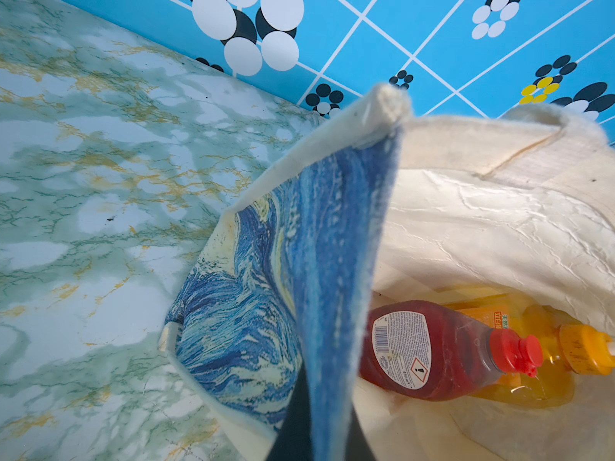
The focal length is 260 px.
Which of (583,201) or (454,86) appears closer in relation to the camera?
(583,201)

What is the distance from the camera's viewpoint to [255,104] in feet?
1.32

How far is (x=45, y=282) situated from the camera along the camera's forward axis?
234 millimetres

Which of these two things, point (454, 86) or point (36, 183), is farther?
point (454, 86)

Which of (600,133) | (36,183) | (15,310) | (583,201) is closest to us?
(600,133)

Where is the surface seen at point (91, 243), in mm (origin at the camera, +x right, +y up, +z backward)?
(-208, -11, -256)

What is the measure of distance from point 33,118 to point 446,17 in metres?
0.50

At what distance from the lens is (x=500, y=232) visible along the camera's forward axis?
0.21m

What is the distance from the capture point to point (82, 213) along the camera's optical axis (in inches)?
10.21

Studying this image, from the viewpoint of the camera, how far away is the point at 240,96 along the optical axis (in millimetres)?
394

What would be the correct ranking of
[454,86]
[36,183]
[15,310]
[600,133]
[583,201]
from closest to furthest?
[600,133], [583,201], [15,310], [36,183], [454,86]

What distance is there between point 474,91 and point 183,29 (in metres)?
0.47

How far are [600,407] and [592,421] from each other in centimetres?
1.3

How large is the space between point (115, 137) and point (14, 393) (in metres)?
0.23

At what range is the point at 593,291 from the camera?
0.21m

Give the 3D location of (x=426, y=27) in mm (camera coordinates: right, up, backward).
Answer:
(167, 268, -345)

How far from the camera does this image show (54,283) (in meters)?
0.24

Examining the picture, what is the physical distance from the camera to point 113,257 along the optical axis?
0.26 m

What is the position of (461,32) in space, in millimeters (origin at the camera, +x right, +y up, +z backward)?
(222, 267, -350)

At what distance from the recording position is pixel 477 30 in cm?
34.6

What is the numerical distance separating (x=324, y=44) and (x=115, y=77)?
27.7cm

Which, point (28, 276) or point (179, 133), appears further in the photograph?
point (179, 133)

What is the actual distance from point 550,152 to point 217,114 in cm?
37.0
